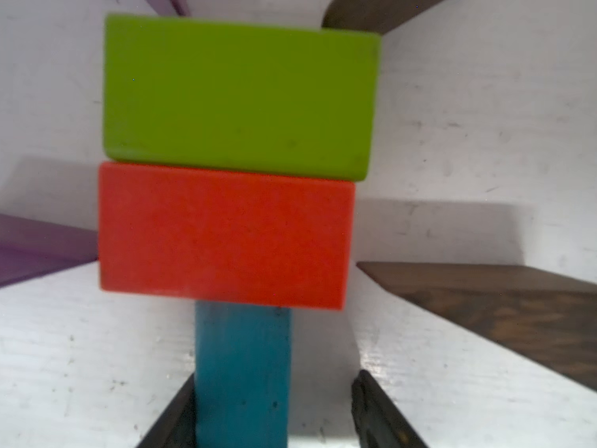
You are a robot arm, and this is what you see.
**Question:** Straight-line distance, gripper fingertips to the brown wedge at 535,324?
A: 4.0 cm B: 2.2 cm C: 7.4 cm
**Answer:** C

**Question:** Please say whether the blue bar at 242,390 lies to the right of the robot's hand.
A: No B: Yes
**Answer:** A

